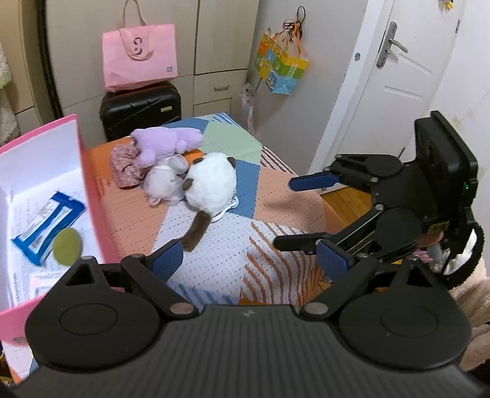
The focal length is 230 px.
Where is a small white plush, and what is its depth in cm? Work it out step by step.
Location: (210, 184)
Edges: (187, 201), (232, 203)
Size in the image = √((232 - 187)² + (203 - 201)²) = 45 px
Real size ≈ 6.1 cm
Distance from the camera = focal length · real size / size in the image = 230 · 6.1 / 45 = 31.2 cm
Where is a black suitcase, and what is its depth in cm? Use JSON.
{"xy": [153, 105], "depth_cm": 82.2}
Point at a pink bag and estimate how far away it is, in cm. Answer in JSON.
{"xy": [140, 55], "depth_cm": 72.6}
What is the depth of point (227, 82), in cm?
121.1
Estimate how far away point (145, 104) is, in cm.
80.1
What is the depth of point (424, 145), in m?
0.150
